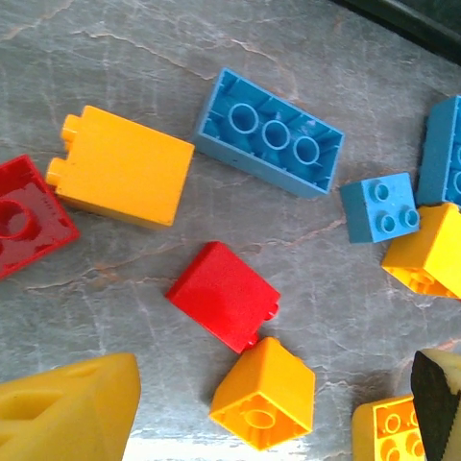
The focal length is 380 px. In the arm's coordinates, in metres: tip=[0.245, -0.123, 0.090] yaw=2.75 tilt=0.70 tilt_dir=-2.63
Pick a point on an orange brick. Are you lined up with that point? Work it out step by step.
Orange brick: pixel (263, 394)
Going straight down, the gripper lands at: (199, 329)
Offset right in the image ≈ 0.021 m
Offset up in the image ≈ -0.024 m
Image right, in the arm's axes = (cos(yaw), sin(yaw)) = (cos(2.75), sin(2.75)) = (-0.924, 0.382)
Image up, in the arm's axes = (-sin(yaw), cos(yaw)) = (-0.382, -0.924)
Move = offset right * image right + offset up * image up = 0.021 * (-0.924, 0.382) + (-0.024) * (-0.382, -0.924) = (-0.010, 0.030) m
Target = tip + move = (0.245, -0.123) + (-0.010, 0.030) = (0.235, -0.093) m
Distance to move = sqrt((-0.010)^2 + 0.030^2) = 0.032 m
Lined up (within 0.02 m)? 0.032 >= 0.02, so no
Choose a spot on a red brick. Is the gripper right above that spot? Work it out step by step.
Red brick: pixel (223, 293)
Going straight down, the gripper lands at: (199, 329)
Offset right in the image ≈ 0.010 m
Offset up in the image ≈ 0.014 m
Image right, in the arm's axes = (cos(yaw), sin(yaw)) = (cos(2.75), sin(2.75)) = (-0.924, 0.382)
Image up, in the arm's axes = (-sin(yaw), cos(yaw)) = (-0.382, -0.924)
Move = offset right * image right + offset up * image up = 0.010 * (-0.924, 0.382) + 0.014 * (-0.382, -0.924) = (-0.015, -0.009) m
Target = tip + move = (0.245, -0.123) + (-0.015, -0.009) = (0.230, -0.132) m
Distance to move = sqrt((-0.015)^2 + (-0.009)^2) = 0.017 m
Lined up (within 0.02 m)? 0.017 < 0.02, so yes
